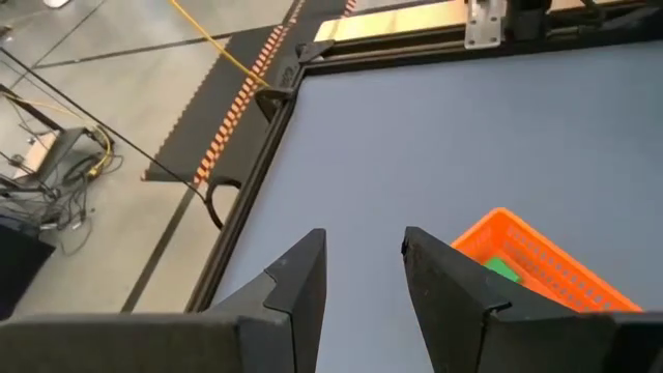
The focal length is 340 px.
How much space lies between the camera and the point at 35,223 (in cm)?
205.2

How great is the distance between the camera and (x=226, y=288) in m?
0.435

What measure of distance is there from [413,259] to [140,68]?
3515mm

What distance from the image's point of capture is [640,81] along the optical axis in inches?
15.95

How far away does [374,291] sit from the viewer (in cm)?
37.1

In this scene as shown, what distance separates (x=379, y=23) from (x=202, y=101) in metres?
1.957

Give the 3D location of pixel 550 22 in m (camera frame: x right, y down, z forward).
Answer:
(0.315, -0.244, 0.483)

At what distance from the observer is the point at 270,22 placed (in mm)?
2619

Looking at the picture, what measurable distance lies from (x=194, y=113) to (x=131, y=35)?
201.6 cm

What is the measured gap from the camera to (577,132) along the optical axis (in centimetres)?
39.6

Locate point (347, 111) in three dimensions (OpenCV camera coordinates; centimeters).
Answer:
(2.2, -12.6, 54.3)

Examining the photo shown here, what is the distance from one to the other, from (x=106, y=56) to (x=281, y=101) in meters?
3.784

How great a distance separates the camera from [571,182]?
366mm

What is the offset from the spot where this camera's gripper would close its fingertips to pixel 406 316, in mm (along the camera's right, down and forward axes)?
(65, 112, 236)

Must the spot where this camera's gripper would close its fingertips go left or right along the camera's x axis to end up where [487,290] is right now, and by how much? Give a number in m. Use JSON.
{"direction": "right", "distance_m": 0.020}

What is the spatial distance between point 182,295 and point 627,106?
5.164ft

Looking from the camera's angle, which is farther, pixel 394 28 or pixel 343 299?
pixel 394 28

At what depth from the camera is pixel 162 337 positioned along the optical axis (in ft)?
0.117

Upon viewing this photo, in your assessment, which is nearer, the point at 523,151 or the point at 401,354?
the point at 401,354

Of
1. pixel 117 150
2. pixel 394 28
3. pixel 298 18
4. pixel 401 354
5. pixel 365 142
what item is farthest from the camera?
pixel 298 18

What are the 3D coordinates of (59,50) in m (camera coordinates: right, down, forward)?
(-3.273, -1.661, 3.954)

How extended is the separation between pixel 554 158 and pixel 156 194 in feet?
6.523

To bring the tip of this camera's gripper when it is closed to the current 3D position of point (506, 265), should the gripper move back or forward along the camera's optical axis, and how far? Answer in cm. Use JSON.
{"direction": "forward", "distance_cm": 20.6}

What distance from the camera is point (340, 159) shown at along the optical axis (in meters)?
0.493

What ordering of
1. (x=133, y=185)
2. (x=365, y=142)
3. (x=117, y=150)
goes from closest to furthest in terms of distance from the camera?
(x=365, y=142), (x=133, y=185), (x=117, y=150)

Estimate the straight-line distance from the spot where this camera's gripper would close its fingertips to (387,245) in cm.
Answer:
29.5

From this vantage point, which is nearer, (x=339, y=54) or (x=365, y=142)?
(x=365, y=142)
